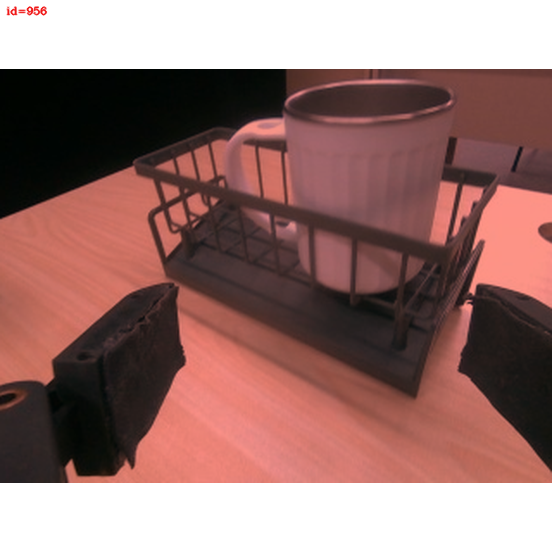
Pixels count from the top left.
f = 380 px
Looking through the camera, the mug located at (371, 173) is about 170 millimeters away.
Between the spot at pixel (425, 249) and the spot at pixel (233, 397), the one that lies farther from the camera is the spot at pixel (233, 397).
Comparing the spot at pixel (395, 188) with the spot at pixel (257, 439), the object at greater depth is the spot at pixel (257, 439).
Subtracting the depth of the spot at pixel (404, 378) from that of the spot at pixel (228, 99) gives 1240 millimeters.
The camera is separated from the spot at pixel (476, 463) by 188 millimeters.
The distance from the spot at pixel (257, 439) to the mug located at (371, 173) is 153 millimeters.
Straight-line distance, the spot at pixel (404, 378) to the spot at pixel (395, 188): 111 millimeters.
